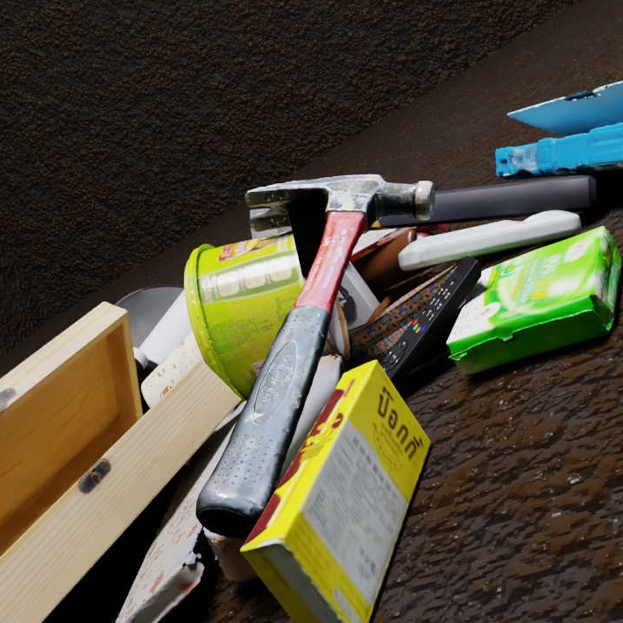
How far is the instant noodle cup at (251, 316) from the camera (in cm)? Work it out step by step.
Opposite edges: (243, 240), (243, 399)
True size across the view ≈ 13.2 cm
Apparent size = 399 - 240 = 159 px
Focal length ≈ 800 px
Depth = focal length · true size / apparent size = 800 · 13.2 / 159 = 66.4 cm
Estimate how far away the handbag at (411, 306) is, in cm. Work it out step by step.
Opposite edges: (350, 343), (459, 267)
True size across the view ≈ 10.8 cm
Apparent size = √((459 - 350)² + (343 - 267)²) = 133 px
Depth = focal length · true size / apparent size = 800 · 10.8 / 133 = 65.0 cm
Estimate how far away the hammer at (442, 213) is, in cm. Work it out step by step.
Opposite edges: (251, 231), (595, 189)
True size across the view ≈ 30.4 cm
Apparent size = √((595 - 251)² + (231 - 189)²) = 347 px
Depth = focal length · true size / apparent size = 800 · 30.4 / 347 = 70.1 cm
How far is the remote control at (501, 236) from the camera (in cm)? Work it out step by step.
Opposite edges: (398, 257), (580, 219)
True size across the view ≈ 14.0 cm
Apparent size = √((580 - 398)² + (257 - 219)²) = 186 px
Depth = focal length · true size / apparent size = 800 · 14.0 / 186 = 60.2 cm
